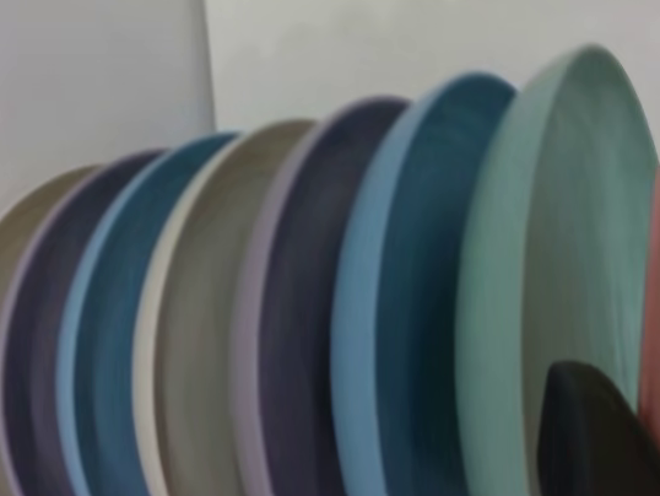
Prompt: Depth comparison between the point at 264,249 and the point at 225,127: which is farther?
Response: point at 225,127

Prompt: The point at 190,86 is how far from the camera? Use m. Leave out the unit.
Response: 0.475

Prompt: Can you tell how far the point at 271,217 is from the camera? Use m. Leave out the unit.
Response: 0.232

